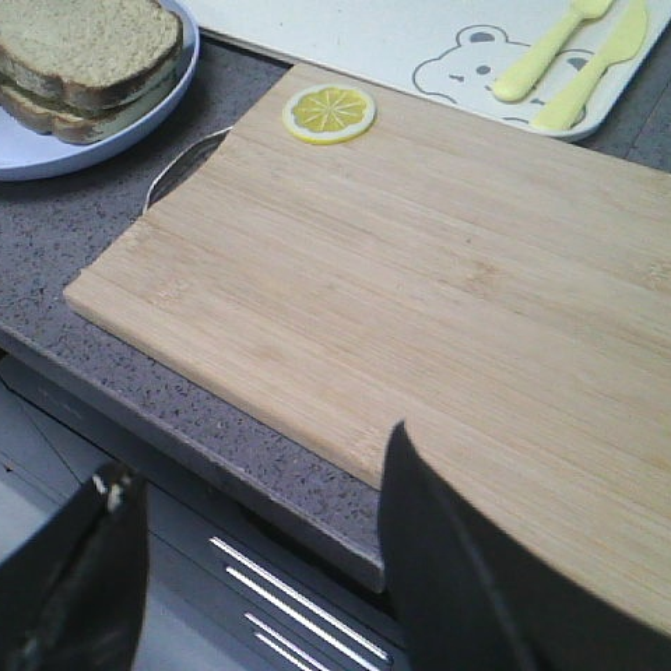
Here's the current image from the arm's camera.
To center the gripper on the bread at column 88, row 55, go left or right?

For the bread at column 88, row 55, it's left.

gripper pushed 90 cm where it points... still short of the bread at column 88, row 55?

No.

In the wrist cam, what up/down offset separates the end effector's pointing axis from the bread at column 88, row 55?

Jog 7.4 cm up.

